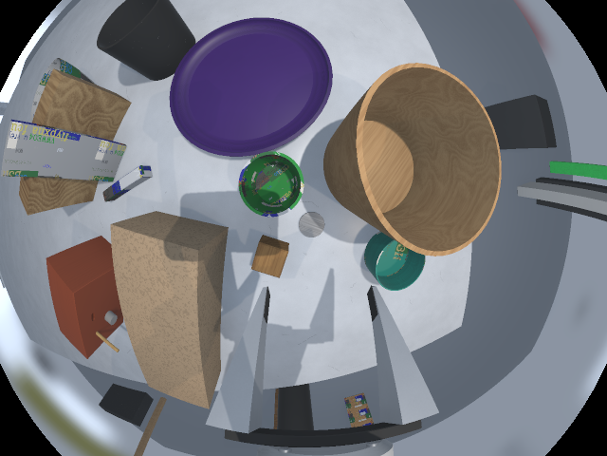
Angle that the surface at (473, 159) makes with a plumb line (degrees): 1 degree
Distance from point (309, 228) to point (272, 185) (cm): 5.2 cm
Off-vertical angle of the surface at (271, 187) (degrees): 90 degrees
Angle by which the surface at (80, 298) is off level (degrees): 90 degrees
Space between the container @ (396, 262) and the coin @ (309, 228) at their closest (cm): 4.8 cm
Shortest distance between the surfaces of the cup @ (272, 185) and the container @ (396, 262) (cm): 8.3 cm
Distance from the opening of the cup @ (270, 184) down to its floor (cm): 3.6 cm
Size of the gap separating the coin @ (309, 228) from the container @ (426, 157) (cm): 2.1 cm
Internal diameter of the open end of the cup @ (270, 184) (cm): 4.2 cm
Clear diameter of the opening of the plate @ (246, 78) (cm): 15.2 cm
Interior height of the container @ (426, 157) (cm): 10.4 cm
